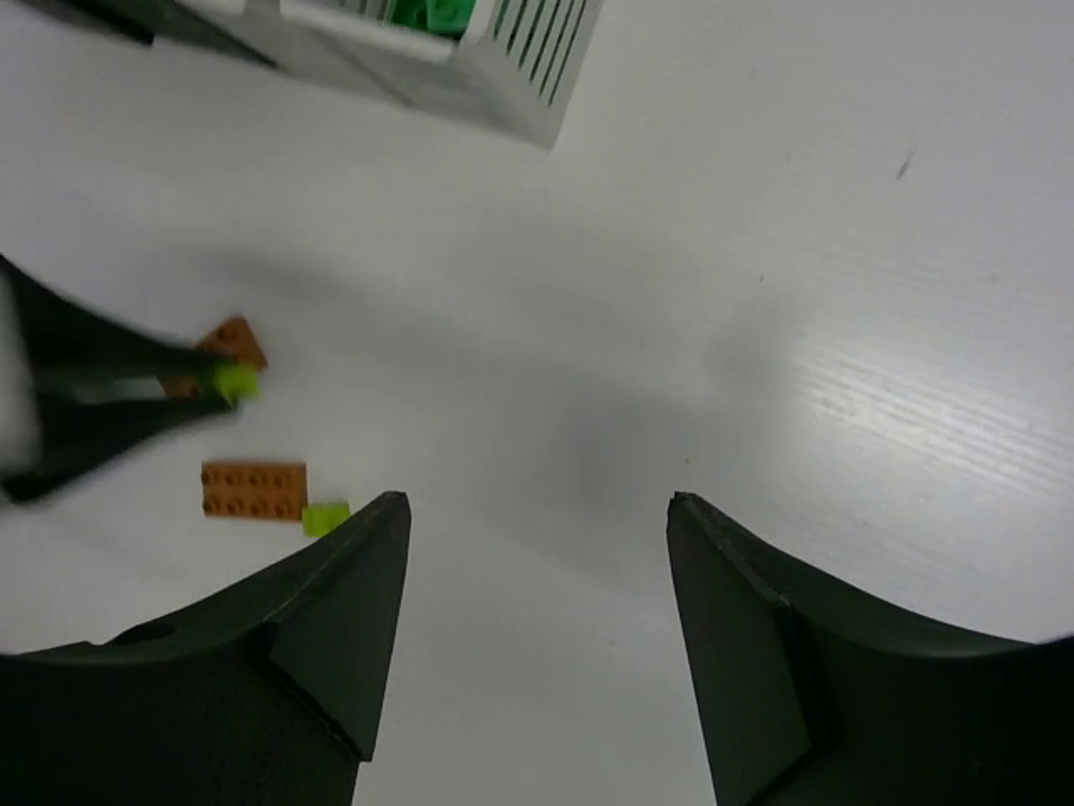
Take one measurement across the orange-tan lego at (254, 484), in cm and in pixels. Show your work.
Actual size ~ 3.0 cm
Endpoints: (254, 462), (254, 518)
Size in pixels = 518 - 462 = 56 px
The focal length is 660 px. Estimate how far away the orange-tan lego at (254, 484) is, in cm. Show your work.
Depth = focal length * actual size / size in pixels = 660 * 3.0 / 56 = 35.4 cm
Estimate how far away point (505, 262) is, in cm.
31.9
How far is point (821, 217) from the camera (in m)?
0.278
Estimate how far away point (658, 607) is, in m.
0.311
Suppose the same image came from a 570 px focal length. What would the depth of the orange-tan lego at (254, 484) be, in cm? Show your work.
Depth = focal length * actual size / size in pixels = 570 * 3.0 / 56 = 30.5 cm
